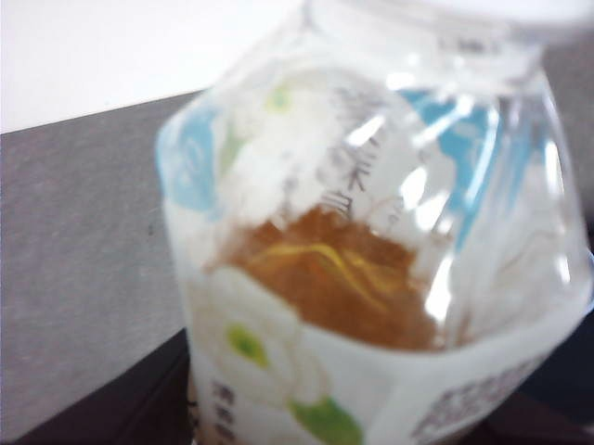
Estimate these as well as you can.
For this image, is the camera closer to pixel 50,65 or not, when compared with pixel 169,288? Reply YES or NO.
NO
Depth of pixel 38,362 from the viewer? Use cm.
approximately 40 centimeters
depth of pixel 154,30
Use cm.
approximately 59 centimeters
